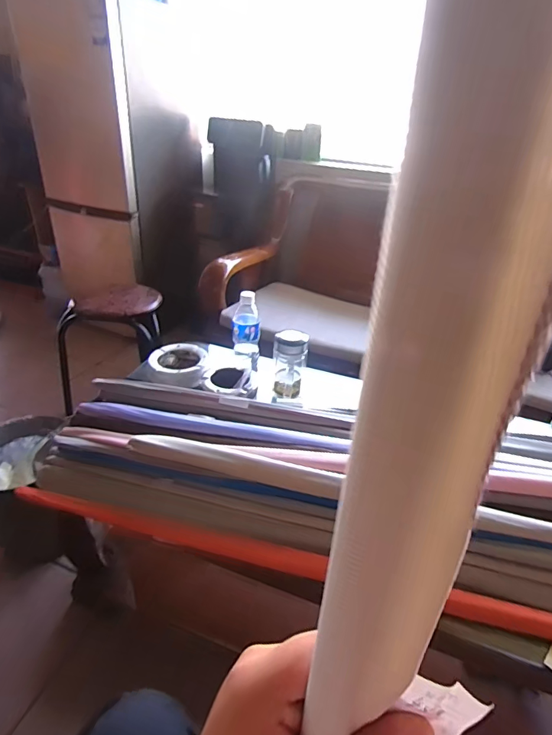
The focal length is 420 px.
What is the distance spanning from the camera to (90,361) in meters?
1.80

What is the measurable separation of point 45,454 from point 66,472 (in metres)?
0.07

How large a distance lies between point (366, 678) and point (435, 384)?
10.8 cm

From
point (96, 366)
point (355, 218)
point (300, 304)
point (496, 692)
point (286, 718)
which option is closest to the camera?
point (286, 718)

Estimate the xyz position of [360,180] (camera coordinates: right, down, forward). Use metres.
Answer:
(0.414, -0.916, 2.002)

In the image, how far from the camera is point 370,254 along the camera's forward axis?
2.14m

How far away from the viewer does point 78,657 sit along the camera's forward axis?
0.91 metres

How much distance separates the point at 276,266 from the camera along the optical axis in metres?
2.10

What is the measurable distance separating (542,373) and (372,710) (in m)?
1.47

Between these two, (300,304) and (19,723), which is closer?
(19,723)

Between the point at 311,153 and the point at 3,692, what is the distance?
209.3cm

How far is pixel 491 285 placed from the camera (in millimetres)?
71

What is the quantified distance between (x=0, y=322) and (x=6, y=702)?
1.89m

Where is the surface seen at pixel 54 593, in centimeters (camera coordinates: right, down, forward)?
(-52.7, 54.0, 102.3)

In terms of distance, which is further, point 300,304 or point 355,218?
point 355,218

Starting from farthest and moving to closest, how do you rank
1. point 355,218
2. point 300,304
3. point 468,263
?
point 355,218, point 300,304, point 468,263

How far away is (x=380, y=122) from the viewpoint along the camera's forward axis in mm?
1899

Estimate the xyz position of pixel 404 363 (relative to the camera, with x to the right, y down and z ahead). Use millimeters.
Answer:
(24, -1, 78)

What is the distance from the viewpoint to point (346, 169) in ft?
6.62

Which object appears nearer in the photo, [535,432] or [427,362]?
[427,362]

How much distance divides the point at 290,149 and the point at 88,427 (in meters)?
1.59

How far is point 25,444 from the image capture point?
1.09m

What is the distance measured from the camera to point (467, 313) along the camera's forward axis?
73 millimetres
